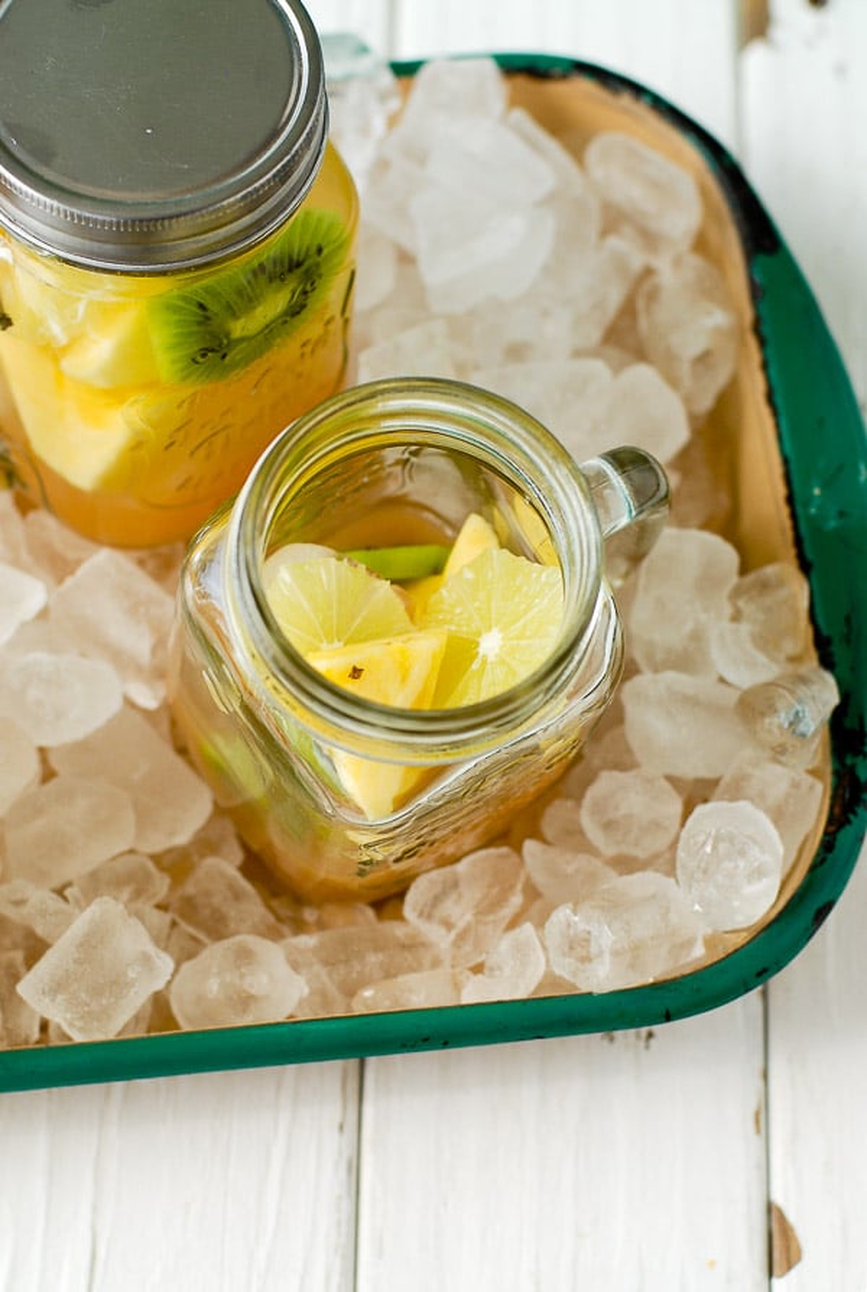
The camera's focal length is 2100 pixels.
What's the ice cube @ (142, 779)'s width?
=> 2.7 centimetres
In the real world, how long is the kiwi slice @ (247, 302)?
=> 5.0 centimetres
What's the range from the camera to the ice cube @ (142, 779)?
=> 50.0 centimetres
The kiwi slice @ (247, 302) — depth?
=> 44.8 centimetres
